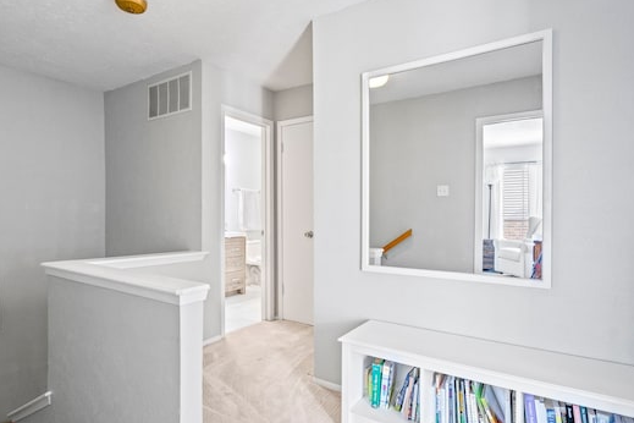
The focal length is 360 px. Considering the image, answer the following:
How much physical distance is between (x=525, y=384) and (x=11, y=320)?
12.8 ft

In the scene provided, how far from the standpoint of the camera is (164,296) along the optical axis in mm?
1454

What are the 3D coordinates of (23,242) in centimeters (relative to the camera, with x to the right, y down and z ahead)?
(-267, 28, 322)

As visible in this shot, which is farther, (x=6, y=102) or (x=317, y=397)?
(x=6, y=102)

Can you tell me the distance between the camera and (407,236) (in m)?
2.02

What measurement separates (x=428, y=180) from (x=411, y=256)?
0.43m

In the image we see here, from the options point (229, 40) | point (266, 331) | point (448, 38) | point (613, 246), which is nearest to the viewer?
point (613, 246)

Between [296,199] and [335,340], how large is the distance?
5.50 feet

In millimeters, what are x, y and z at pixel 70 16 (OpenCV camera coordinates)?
(-1633, -1287, 2360)

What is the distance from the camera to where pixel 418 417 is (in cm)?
166

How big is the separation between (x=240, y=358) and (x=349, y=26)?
94.1 inches

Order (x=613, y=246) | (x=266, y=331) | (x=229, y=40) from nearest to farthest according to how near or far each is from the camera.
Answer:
(x=613, y=246)
(x=229, y=40)
(x=266, y=331)

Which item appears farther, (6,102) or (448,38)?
(6,102)

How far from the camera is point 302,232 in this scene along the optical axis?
3.54 metres

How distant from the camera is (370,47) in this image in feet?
6.93

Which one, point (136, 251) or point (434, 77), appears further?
point (136, 251)

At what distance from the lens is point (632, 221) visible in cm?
146

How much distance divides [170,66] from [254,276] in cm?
351

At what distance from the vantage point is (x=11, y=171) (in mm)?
3154

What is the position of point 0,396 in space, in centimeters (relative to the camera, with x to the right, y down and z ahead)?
(-270, 158, 300)

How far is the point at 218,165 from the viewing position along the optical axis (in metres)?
3.17

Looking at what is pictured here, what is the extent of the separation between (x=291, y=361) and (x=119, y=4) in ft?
8.37

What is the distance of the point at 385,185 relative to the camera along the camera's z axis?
2086mm
